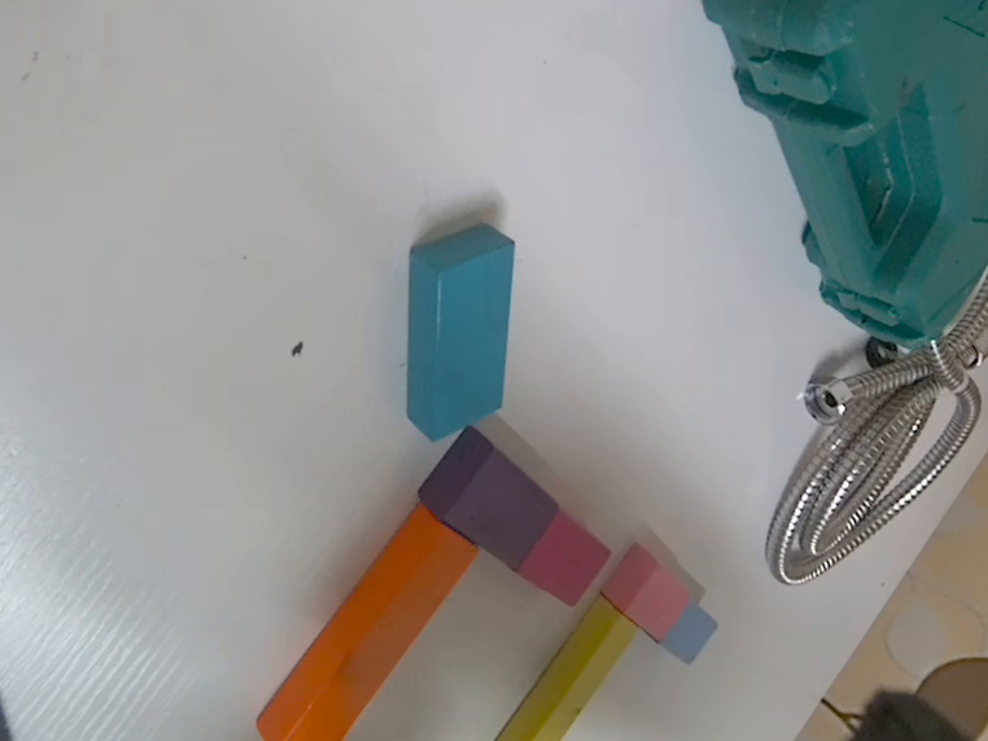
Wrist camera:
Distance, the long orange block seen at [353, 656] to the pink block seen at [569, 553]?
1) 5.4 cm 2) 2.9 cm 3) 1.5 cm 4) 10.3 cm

4) 10.3 cm

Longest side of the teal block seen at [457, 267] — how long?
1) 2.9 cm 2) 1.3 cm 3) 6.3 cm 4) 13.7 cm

3) 6.3 cm

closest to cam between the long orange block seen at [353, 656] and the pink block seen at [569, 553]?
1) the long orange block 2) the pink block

1) the long orange block

